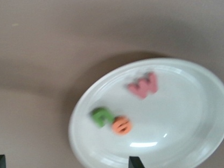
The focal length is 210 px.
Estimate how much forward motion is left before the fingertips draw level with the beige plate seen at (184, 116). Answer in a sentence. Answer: Ignoring sideways offset, the beige plate seen at (184, 116) is ahead of the fingertips along the approach axis by 11.0 centimeters.
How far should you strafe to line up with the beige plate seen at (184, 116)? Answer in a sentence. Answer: The sideways correction needed to align the end effector with the beige plate seen at (184, 116) is 14.6 centimeters right.
